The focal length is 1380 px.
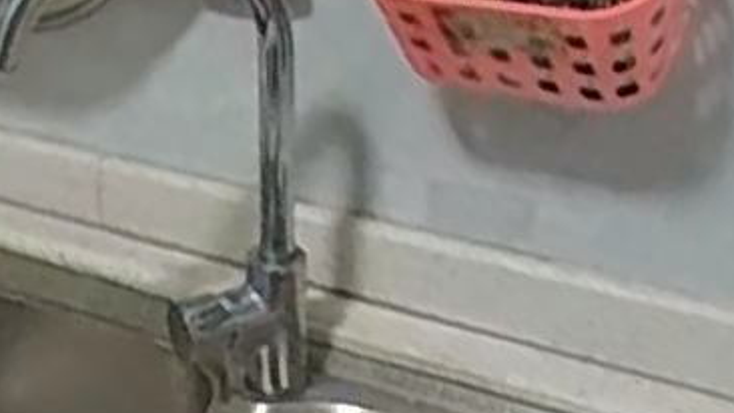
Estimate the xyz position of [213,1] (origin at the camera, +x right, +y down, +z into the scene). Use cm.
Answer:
(-11.6, -15.5, 104.2)

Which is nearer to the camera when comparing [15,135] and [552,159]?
[552,159]

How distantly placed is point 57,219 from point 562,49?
52.5 centimetres

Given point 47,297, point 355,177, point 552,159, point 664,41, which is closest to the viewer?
point 664,41

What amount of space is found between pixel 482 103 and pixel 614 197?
4.36 inches

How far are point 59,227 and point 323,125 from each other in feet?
0.911

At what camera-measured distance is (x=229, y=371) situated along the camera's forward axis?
100.3 cm

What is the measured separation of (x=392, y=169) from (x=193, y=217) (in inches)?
7.22

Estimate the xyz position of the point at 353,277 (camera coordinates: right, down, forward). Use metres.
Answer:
(-0.010, 0.054, 1.052)

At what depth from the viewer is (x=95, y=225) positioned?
1143 millimetres

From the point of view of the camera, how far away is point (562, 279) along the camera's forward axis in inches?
38.54

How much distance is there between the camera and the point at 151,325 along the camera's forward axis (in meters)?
1.101

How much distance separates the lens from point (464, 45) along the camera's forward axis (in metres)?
0.852

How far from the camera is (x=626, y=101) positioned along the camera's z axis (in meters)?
0.848

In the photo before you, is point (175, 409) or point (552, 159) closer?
point (552, 159)

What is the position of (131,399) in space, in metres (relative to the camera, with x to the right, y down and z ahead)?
(-0.194, 0.159, 1.128)

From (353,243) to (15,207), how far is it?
1.054ft

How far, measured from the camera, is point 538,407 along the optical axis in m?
0.962

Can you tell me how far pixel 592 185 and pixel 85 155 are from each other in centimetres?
44.3

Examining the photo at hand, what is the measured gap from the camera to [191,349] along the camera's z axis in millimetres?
961

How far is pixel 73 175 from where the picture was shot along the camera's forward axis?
1.158 meters

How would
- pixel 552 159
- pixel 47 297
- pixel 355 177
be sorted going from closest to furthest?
pixel 552 159 < pixel 355 177 < pixel 47 297

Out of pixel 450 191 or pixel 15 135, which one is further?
pixel 15 135
